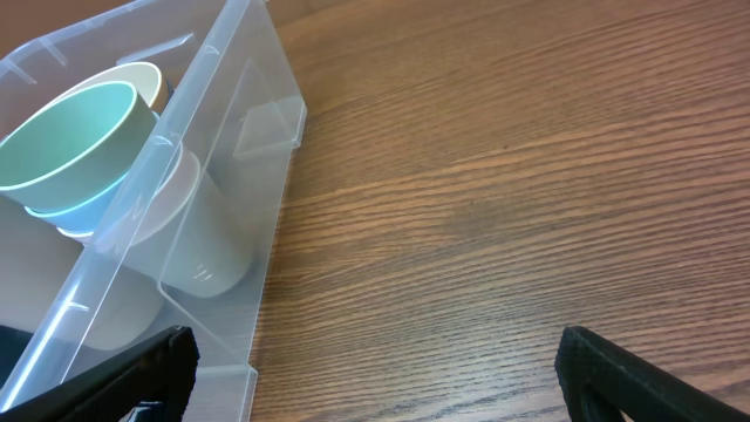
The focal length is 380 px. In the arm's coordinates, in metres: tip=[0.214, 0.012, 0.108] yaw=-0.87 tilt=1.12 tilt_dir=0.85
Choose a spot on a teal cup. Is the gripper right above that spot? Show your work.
Teal cup: pixel (75, 134)
Going straight down, the gripper lands: below the image
Gap right in the image ≈ -0.168 m
Gap up in the image ≈ 0.127 m
Image right, in the arm's axes = (cos(yaw), sin(yaw)) = (cos(-0.87), sin(-0.87)) = (0.645, -0.764)
Image up, in the arm's axes = (-sin(yaw), cos(yaw)) = (0.764, 0.645)
Move = gap right × image right + gap up × image up = -0.168 × (0.645, -0.764) + 0.127 × (0.764, 0.645) = (-0.011, 0.210) m
Goal = tip + move = (0.214, 0.012) + (-0.011, 0.210) = (0.203, 0.222) m
Distance to move = √((-0.011)² + 0.210²) = 0.210 m
Lined up (within 0.02 m)? 0.210 ≥ 0.02, so no
